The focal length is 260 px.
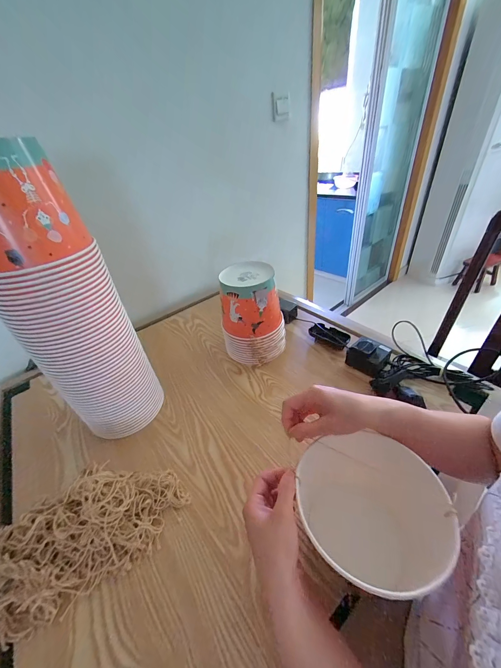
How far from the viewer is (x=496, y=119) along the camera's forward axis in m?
1.619

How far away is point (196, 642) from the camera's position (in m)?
0.303

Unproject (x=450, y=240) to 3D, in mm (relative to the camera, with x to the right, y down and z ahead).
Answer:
(1761, -821, 2260)

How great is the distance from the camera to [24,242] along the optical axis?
1.036ft

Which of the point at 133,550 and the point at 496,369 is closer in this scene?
the point at 133,550

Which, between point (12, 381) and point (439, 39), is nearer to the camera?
point (12, 381)

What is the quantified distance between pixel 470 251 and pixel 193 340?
8.347 ft

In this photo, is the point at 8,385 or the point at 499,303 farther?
the point at 499,303

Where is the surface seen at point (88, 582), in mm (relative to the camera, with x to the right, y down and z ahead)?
(-219, 337, 347)

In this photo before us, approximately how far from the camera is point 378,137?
1597 mm

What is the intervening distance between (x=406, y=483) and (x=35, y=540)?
55.8 cm

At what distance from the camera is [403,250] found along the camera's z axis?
94.02 inches

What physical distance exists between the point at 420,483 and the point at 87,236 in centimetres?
63.8

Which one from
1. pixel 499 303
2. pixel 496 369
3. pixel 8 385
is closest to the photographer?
pixel 8 385

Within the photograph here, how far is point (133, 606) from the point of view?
33.1 cm

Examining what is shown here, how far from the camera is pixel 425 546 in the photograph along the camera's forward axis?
362 millimetres

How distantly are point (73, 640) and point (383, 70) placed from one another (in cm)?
237.4

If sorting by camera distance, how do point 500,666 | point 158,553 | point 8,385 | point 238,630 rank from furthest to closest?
point 8,385 > point 158,553 > point 238,630 > point 500,666

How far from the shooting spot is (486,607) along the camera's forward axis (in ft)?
0.687

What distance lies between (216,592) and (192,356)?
19.10 inches

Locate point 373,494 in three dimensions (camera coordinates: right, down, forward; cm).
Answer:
(19.6, 25.7, 40.9)

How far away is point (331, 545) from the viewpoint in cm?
37.3

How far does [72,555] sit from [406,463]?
0.515 m
